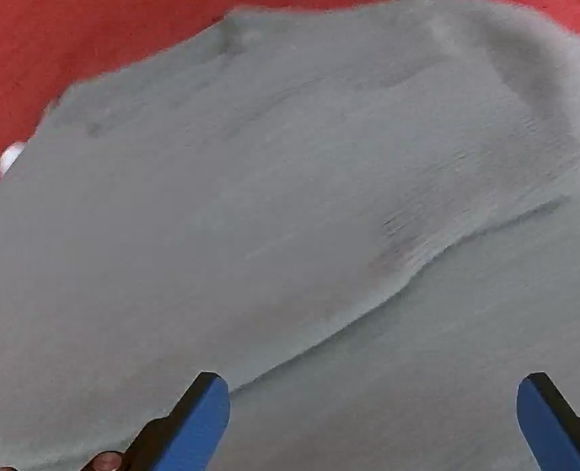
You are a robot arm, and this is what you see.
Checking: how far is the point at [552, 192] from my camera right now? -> approx. 16.4 centimetres
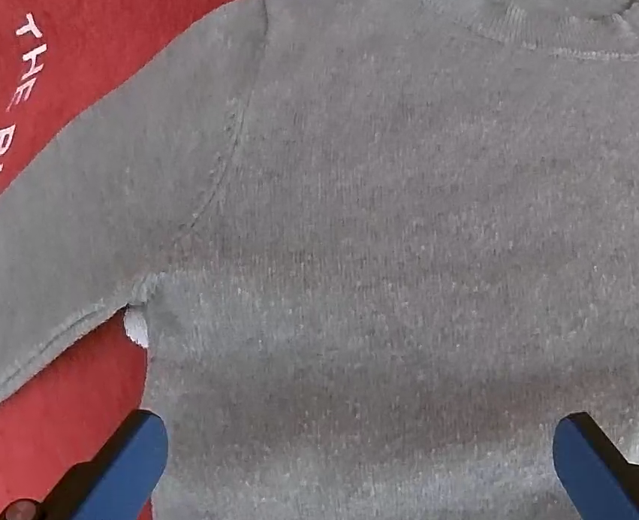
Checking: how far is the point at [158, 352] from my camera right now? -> approx. 19.5 centimetres
